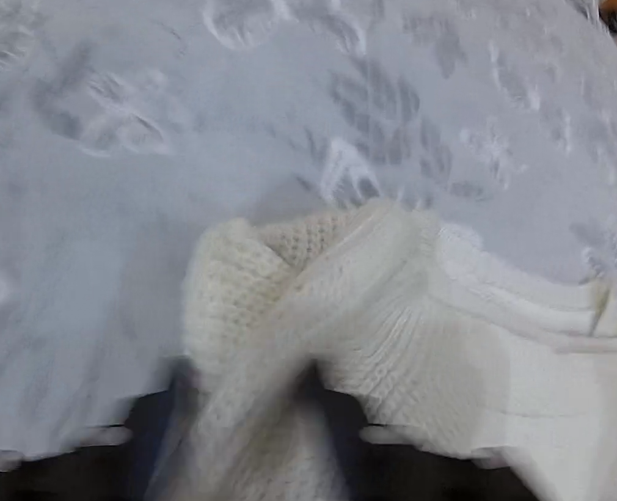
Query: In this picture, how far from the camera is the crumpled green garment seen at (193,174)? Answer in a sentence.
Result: No crumpled green garment in view, so I can't say.
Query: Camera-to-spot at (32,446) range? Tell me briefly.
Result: Around 113 mm.
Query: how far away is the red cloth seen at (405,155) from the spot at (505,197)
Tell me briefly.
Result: I don't see a red cloth.
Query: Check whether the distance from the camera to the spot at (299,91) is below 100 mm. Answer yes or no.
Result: No.
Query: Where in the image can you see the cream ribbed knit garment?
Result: (491,359)
